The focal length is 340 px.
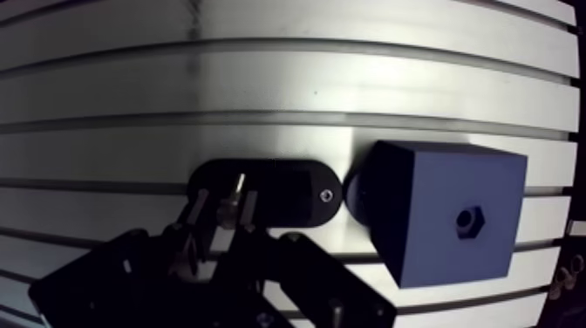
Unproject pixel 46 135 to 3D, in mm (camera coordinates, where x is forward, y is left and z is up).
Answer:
(221, 200, 31)

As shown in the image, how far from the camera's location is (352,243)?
23.5 centimetres

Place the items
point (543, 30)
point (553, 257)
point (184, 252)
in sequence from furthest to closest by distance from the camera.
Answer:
1. point (553, 257)
2. point (543, 30)
3. point (184, 252)

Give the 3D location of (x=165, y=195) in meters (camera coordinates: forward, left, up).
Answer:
(0.230, 0.090, -0.017)

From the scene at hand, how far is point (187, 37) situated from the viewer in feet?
0.69

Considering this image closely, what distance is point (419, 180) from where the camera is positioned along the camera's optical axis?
155 millimetres

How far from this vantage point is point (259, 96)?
0.22 metres

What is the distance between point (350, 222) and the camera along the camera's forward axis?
23.2 centimetres

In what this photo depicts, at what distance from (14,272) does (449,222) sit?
389 mm

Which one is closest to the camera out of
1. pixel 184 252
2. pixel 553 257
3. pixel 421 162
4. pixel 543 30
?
pixel 184 252

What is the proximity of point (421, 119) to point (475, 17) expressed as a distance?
9.5cm

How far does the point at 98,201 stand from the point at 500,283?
347 millimetres

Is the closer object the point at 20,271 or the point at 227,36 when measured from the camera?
the point at 227,36

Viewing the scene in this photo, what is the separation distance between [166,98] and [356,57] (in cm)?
13.3

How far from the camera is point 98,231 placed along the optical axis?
236mm

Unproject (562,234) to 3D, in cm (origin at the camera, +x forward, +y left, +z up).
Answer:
(23.5, -25.9, -5.8)

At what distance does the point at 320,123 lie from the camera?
22.4 cm

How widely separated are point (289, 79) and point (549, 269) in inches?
11.73

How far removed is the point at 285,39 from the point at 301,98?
43 millimetres

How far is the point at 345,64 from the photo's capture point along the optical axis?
213 mm

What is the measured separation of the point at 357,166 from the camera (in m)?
0.23

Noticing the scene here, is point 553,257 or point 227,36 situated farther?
point 553,257

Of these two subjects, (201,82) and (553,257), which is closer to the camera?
(201,82)
